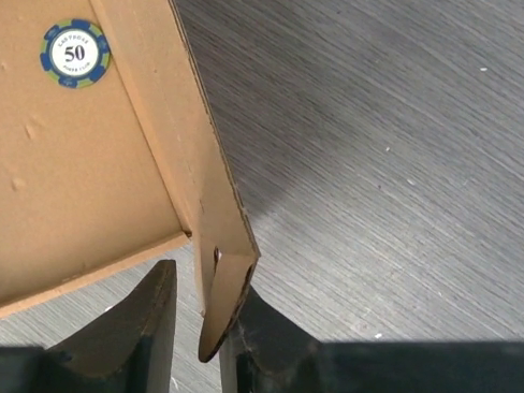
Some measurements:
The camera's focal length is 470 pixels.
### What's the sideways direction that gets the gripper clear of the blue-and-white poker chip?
right

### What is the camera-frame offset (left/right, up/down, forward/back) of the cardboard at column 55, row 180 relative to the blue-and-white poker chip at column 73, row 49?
10 mm left, 71 mm down and 1 mm forward

